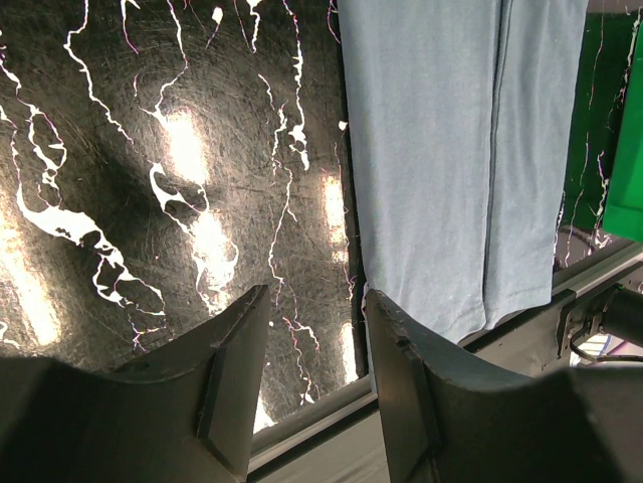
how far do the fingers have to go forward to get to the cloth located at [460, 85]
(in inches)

Around 7.0in forward.

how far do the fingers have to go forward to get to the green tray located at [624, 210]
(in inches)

Around 8.8in forward.

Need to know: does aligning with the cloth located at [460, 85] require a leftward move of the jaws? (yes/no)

No.

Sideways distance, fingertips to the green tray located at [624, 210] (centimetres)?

My estimate is 33.1cm right.

